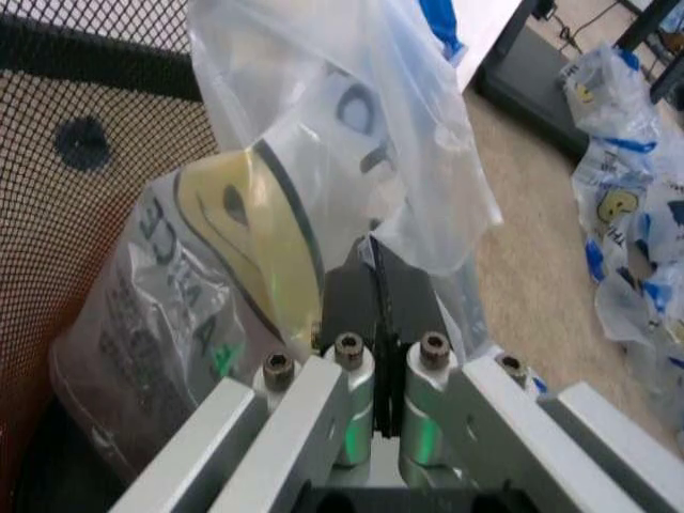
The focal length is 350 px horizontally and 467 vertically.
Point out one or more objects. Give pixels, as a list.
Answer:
- mesh (65, 224)

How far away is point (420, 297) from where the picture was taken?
11.0 cm

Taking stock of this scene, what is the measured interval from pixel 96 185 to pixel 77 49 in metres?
0.12

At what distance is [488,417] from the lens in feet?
0.23

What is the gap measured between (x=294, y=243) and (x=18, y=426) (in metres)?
0.28

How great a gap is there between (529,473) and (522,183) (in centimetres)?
89.0

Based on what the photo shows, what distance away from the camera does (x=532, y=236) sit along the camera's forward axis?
2.469ft

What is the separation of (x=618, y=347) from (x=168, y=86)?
0.88m

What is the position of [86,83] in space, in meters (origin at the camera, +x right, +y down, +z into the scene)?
(-0.304, -0.159, 0.407)

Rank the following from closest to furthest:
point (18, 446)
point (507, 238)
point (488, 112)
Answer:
1. point (18, 446)
2. point (507, 238)
3. point (488, 112)

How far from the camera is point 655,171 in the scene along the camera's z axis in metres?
0.89

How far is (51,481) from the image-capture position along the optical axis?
0.896 ft

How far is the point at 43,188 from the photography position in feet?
1.14

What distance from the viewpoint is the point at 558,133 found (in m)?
0.94

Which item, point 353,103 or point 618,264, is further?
point 618,264

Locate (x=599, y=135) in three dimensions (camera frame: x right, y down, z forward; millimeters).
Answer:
(687, -254, 923)

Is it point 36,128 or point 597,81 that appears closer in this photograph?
point 36,128

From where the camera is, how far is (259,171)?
148 mm
